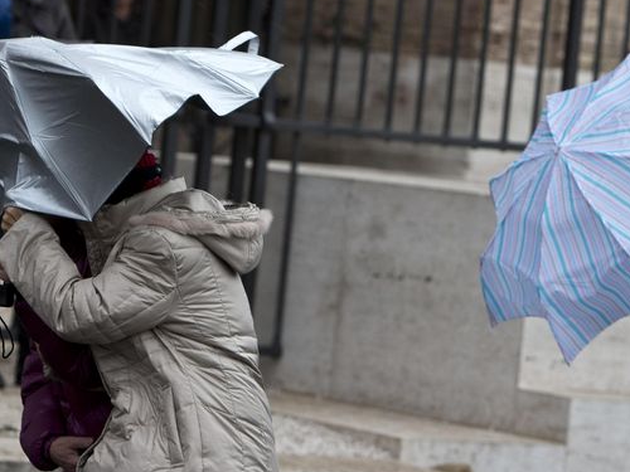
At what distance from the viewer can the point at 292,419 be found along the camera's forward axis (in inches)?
603

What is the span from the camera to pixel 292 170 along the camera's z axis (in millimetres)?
16222

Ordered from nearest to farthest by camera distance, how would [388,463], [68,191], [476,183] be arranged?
1. [68,191]
2. [388,463]
3. [476,183]

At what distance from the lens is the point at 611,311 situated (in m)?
8.35

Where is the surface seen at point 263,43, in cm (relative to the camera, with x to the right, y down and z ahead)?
(-23, -88, 1588)

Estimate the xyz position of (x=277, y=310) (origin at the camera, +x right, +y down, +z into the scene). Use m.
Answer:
(-0.17, 0.35, 16.35)

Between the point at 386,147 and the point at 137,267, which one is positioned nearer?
the point at 137,267

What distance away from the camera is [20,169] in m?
7.20

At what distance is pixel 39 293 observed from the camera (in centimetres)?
719

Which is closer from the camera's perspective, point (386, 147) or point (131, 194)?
point (131, 194)

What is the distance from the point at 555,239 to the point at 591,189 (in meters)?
0.20

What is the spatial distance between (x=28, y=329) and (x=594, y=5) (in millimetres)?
12139

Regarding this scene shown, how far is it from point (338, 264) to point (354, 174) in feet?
2.30

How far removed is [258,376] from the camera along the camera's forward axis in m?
7.59

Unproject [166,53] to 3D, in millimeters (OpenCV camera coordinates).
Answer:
(-311, -384, 7357)

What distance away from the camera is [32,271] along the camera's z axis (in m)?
7.24

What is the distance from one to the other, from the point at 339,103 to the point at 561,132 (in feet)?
36.2

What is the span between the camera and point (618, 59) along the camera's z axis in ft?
63.1

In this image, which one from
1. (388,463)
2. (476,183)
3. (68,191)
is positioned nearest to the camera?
(68,191)

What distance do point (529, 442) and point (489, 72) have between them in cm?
475

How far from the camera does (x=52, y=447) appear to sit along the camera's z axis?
755 centimetres

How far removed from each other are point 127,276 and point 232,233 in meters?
0.29

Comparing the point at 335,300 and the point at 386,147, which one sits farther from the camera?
the point at 386,147
